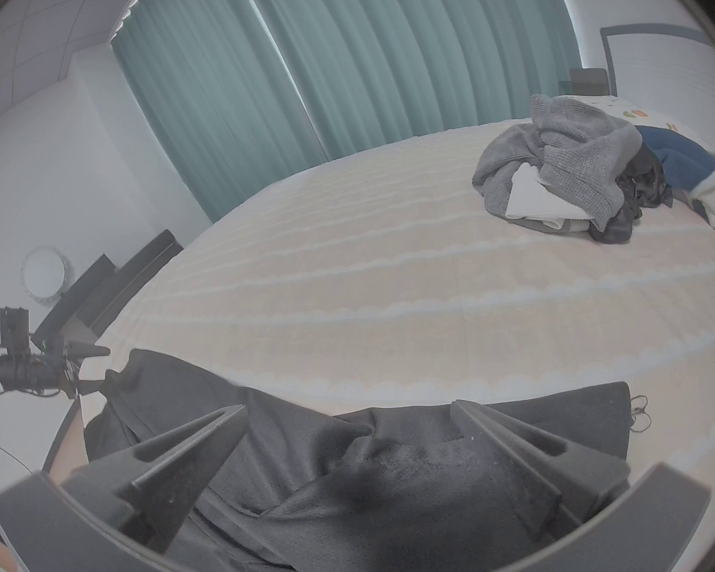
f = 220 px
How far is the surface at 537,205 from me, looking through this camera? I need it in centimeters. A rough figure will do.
Around 20 centimeters.
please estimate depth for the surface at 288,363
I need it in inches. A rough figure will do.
Around 8 inches.
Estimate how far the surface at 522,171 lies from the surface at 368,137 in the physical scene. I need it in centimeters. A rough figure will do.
Close to 128 centimeters.
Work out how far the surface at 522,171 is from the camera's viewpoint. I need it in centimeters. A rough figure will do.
About 22 centimeters from the camera.
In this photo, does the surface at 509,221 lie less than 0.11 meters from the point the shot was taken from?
nope
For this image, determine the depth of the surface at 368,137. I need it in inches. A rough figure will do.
I'd say 49 inches.
